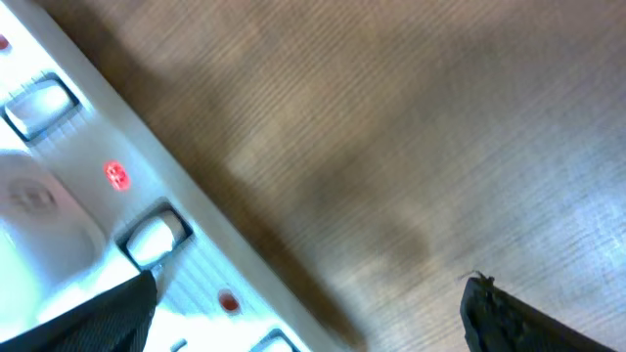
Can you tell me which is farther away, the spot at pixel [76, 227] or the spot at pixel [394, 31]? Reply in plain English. I think the spot at pixel [394, 31].
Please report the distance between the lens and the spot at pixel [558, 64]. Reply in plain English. The depth is 9.6 cm.
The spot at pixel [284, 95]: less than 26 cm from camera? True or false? True.
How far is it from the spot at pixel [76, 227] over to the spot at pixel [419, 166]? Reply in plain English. About 10.1 cm, straight-line.
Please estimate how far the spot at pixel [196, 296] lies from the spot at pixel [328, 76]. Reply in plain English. Approximately 8.3 cm.
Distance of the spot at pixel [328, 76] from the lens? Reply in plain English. Around 10.6 cm.
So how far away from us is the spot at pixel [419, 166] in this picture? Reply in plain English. Somewhere near 10.6 cm.
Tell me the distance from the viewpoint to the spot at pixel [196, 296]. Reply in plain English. Looks like 10.0 cm.
